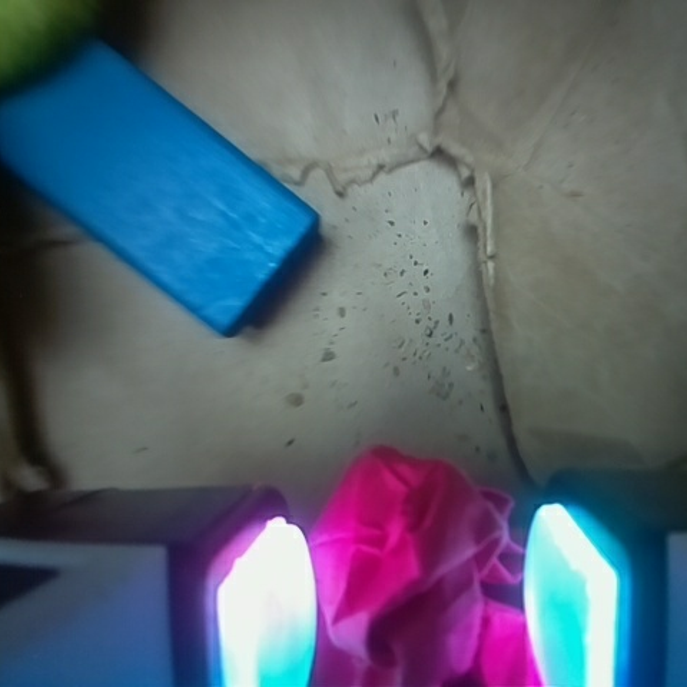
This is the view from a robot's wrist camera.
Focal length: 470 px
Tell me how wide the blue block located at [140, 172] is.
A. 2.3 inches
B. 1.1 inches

B. 1.1 inches

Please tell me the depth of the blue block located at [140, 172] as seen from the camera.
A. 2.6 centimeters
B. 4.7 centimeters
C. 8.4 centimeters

C. 8.4 centimeters

